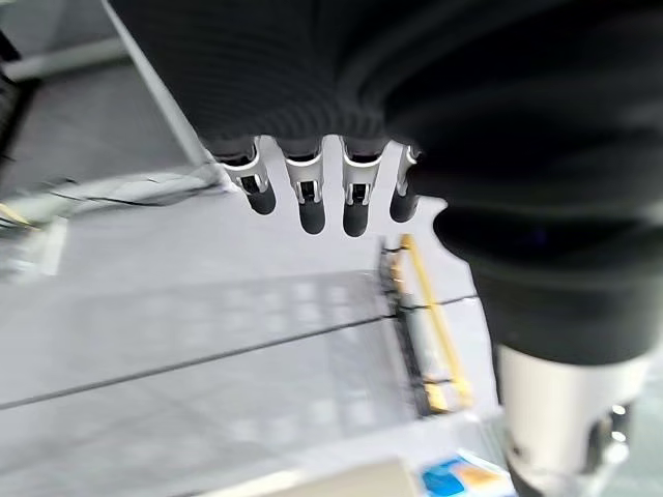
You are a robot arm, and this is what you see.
In this photo, of point x=207, y=180 and point x=525, y=401, the more distant one is point x=207, y=180.
Of the two, point x=607, y=59 and point x=303, y=302, the farther is point x=303, y=302.
From where the picture was taken, point x=288, y=127 is about 71 mm away.
